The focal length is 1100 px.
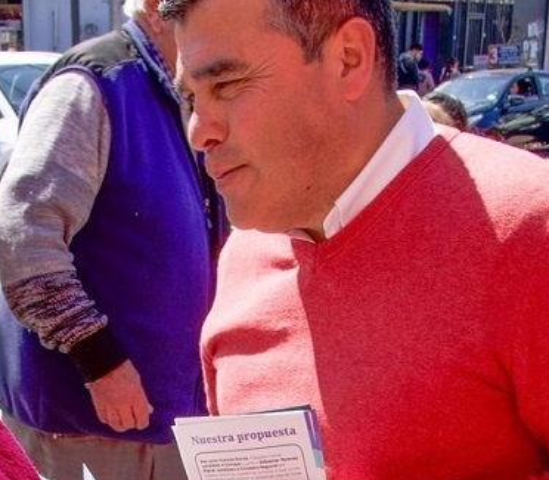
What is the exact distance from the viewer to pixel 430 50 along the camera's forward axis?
28.2 m

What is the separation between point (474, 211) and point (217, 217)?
1337mm

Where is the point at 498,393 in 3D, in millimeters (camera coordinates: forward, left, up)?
(1503, -301, -208)

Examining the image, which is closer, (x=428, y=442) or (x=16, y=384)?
(x=428, y=442)

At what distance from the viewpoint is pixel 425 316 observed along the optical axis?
4.92 ft

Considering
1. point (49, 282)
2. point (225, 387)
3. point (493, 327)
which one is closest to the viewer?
point (493, 327)

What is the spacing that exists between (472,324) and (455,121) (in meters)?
3.12

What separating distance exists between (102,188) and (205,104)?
104cm

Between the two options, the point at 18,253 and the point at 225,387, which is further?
the point at 18,253

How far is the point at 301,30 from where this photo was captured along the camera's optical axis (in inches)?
60.4

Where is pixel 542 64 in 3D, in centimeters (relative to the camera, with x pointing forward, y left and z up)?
(3155, -734, 480)

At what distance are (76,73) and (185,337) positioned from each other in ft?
2.26

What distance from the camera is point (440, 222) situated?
1.53 m

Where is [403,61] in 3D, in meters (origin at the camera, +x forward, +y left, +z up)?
(18.37, -2.07, 2.88)

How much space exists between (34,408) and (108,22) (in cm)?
1835

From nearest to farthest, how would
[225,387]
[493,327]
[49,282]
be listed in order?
1. [493,327]
2. [225,387]
3. [49,282]

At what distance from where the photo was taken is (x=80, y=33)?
62.8 feet

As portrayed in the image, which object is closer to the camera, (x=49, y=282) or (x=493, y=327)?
(x=493, y=327)

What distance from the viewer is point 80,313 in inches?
98.3

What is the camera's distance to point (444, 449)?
1508 millimetres

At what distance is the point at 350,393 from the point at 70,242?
1.24m

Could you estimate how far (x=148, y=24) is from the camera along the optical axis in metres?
2.66

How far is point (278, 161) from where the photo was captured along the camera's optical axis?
159 cm
